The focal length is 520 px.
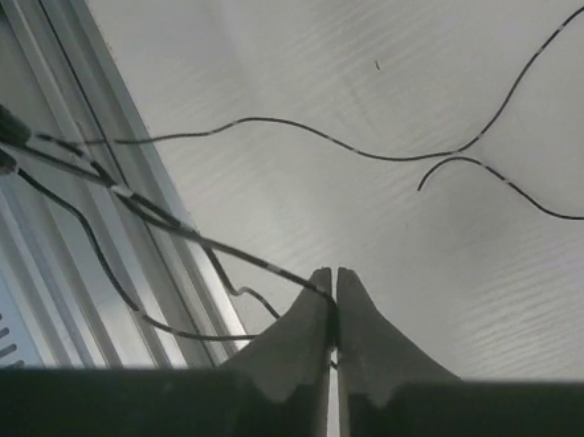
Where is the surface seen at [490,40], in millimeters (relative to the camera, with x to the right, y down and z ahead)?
(94, -85, 240)

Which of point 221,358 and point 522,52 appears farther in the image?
point 221,358

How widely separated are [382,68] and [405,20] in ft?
0.083

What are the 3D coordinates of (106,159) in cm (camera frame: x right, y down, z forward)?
(-10.5, -3.3, 30.5)

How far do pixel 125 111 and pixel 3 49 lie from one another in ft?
0.299

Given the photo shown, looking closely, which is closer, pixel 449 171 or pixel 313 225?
pixel 449 171

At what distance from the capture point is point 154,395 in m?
0.034

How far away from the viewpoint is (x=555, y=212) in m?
0.232

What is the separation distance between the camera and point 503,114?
0.239 metres

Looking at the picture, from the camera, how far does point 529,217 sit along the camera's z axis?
236 millimetres

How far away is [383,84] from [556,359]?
0.158 m

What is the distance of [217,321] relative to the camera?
287 mm

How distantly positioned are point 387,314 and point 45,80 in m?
0.238

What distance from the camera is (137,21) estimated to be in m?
0.298

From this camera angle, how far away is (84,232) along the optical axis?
0.311 metres

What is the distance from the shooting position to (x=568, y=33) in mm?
229

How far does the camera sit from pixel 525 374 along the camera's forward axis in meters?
0.238

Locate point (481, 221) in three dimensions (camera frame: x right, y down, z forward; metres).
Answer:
(0.091, 0.002, 0.243)

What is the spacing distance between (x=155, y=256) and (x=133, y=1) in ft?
0.468

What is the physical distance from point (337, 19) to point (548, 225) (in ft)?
0.478

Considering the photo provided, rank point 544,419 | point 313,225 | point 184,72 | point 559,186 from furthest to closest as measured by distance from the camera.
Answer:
point 184,72, point 313,225, point 559,186, point 544,419

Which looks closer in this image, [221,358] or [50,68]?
[221,358]

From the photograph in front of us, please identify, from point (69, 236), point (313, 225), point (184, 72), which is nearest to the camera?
point (313, 225)
